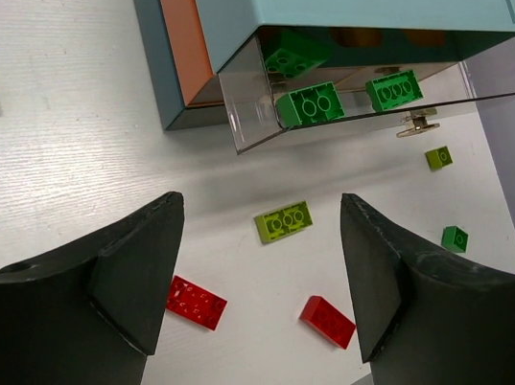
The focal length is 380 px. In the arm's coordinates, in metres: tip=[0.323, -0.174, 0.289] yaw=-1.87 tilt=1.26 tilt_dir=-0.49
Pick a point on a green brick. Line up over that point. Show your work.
Green brick: at (291, 219)
Going straight down, the gripper lands at: (129, 250)
Error right in the picture ~ 0.174 m
Error up in the picture ~ 0.042 m
Picture right, in the arm's axes = (cos(yaw), sin(yaw)) = (cos(-1.87), sin(-1.87)) = (-0.295, -0.956)
Picture up, in the arm's axes = (-sin(yaw), cos(yaw)) = (0.956, -0.295)
Move = error right * picture right + error up * picture up = 0.174 * (-0.295, -0.956) + 0.042 * (0.956, -0.295) = (-0.011, -0.179) m
New position = tip + move = (0.323, -0.174) + (-0.011, -0.179) = (0.312, -0.353) m
Distance to move = sqrt((-0.011)**2 + (-0.179)**2) = 0.179 m
Lined up already (within 0.02 m)? 0.179 >= 0.02, so no
